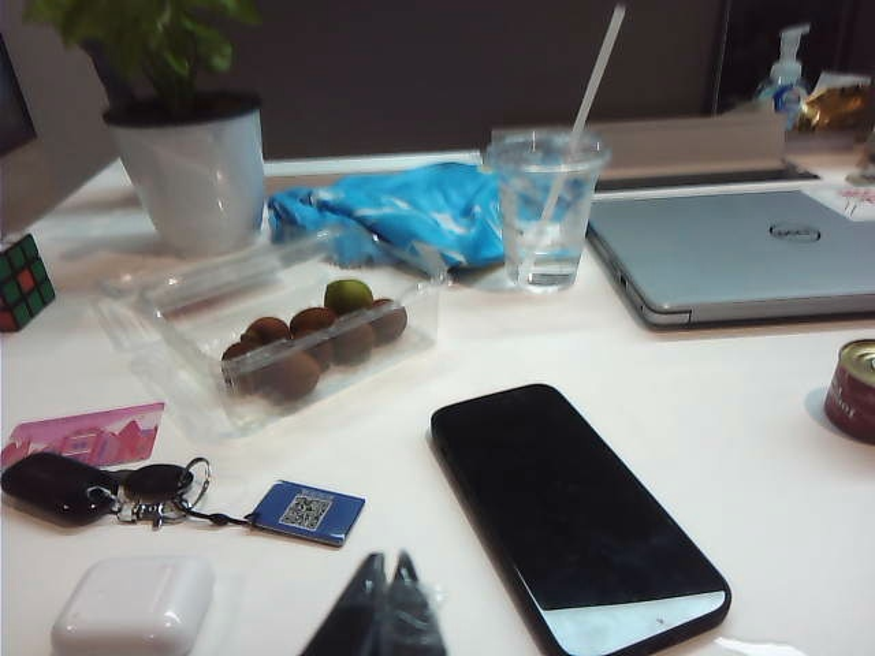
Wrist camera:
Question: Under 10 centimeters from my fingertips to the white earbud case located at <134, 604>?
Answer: No

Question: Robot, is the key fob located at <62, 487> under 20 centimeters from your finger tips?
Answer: No

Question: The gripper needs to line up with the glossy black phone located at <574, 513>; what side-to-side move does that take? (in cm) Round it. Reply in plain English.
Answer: From here, 7 centimeters right.

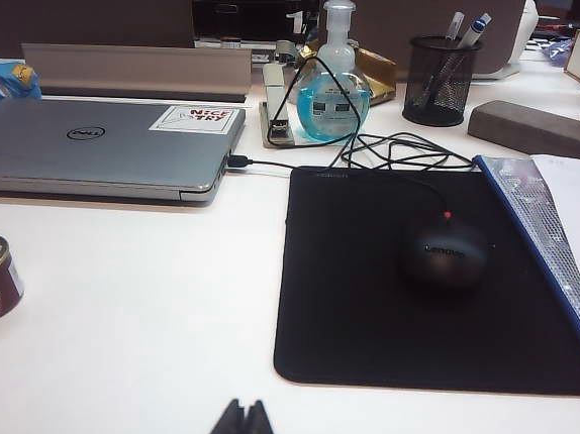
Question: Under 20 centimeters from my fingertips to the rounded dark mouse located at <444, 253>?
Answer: No

